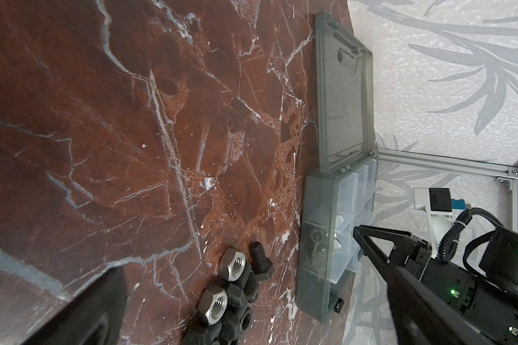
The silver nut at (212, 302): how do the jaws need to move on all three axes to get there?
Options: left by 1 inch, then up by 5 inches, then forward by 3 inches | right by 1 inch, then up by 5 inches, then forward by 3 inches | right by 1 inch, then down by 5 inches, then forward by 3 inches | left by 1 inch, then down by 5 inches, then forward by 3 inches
left by 1 inch, then down by 5 inches, then forward by 3 inches
